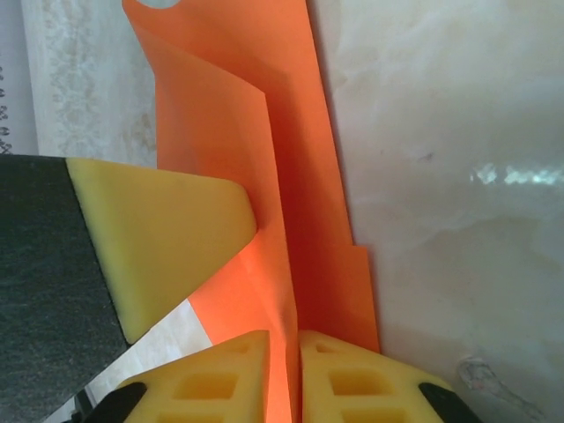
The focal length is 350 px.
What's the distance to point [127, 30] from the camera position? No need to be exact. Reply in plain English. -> 7 inches, roughly.
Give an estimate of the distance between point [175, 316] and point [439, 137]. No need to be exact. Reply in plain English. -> Best guess: 6 inches.
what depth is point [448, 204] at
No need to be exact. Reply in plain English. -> The depth is 3 inches.
